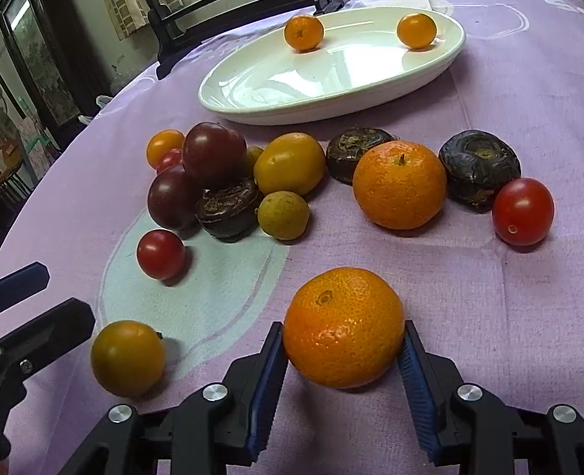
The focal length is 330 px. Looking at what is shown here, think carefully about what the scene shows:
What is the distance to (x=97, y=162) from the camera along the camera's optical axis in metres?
0.385

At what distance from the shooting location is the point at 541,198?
0.345 feet

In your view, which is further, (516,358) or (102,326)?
(102,326)

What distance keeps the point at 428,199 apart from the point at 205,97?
0.224 metres

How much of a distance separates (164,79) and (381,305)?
573mm

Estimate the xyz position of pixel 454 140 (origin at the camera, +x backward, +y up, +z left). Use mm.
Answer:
(-150, 51, -82)

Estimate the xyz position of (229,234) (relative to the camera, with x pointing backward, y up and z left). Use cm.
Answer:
(-18.5, 0.2, 3.6)

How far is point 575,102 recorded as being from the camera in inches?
6.07

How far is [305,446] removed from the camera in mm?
105

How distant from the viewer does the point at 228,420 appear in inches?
2.84

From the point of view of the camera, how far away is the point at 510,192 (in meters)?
0.114

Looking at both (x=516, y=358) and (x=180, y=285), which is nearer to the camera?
(x=516, y=358)

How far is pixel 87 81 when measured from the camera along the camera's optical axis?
4.303 ft

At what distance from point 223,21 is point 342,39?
329 mm

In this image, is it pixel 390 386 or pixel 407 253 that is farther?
pixel 407 253

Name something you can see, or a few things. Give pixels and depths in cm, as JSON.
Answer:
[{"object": "mandarin", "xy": [344, 327], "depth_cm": 9.5}, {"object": "red tomato", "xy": [524, 211], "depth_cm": 10.8}, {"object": "white oval plate", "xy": [234, 97], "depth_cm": 30.6}, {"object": "greenish-yellow tomato", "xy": [128, 358], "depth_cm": 13.1}]

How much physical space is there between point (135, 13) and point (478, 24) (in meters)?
1.187

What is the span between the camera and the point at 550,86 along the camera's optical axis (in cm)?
17.3
